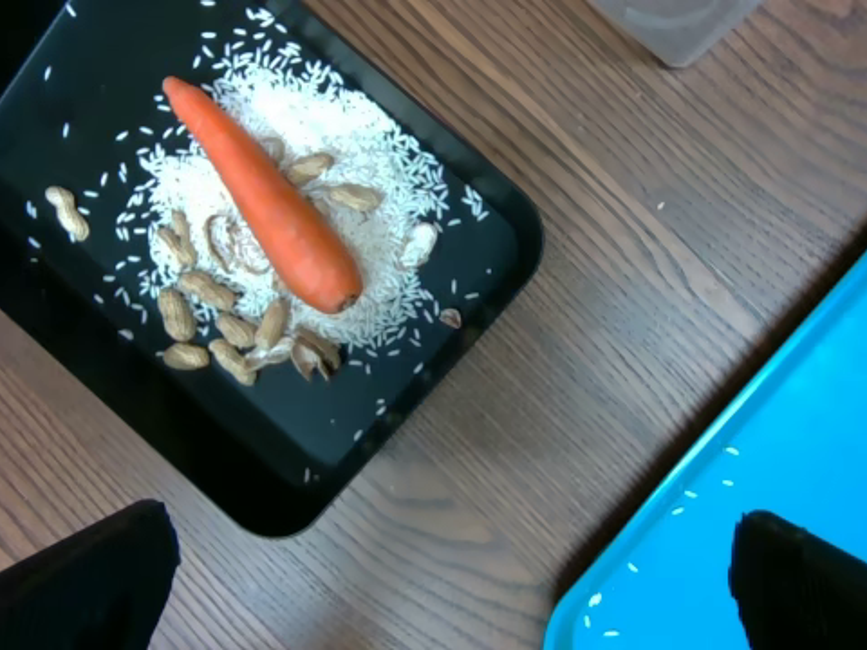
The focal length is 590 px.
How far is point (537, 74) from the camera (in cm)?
26.1
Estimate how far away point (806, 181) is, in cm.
25.4
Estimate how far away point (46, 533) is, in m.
0.306
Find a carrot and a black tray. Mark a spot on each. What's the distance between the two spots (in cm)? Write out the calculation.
Carrot: pixel (266, 190), depth ≈ 24.4 cm
Black tray: pixel (0, 109), depth ≈ 28.4 cm
Gap in the image plane ≈ 15.3 cm
Depth gap = 28.4 - 24.4 = 4.0 cm
Straight-line distance = sqrt(gap in the image plane^2 + depth gap^2) = sqrt(15.3^2 + 4.0^2) = 15.8 cm
